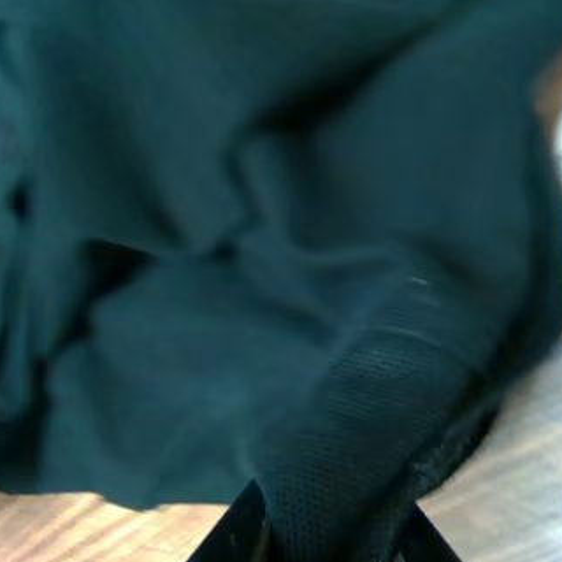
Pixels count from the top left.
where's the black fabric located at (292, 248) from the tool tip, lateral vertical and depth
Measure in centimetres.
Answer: Left 0.9 cm, up 2.4 cm, forward 5.8 cm
